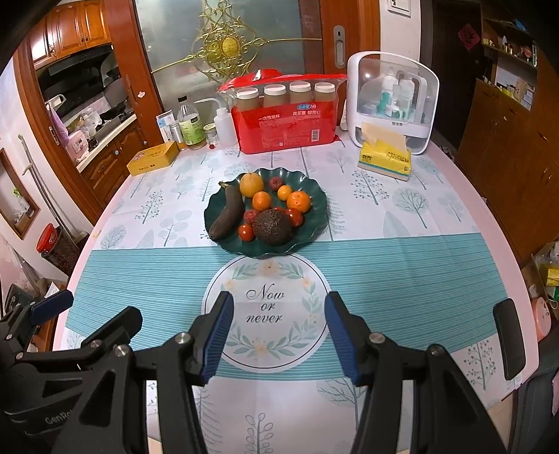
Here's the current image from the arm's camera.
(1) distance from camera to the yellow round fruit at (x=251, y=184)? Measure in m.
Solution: About 0.434 m.
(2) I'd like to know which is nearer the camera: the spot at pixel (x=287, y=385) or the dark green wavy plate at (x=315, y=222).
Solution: The spot at pixel (x=287, y=385) is the nearer one.
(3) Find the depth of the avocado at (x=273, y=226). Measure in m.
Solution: The depth is 0.338 m.
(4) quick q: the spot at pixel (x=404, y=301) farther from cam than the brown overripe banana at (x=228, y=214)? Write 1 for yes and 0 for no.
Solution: 0
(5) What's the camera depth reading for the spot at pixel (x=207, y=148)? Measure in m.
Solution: I'd say 0.675 m.
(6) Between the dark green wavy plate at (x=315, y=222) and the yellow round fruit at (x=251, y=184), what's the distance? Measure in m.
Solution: About 0.153 m.
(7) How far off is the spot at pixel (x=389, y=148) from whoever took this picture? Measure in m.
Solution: I'd estimate 0.462 m.
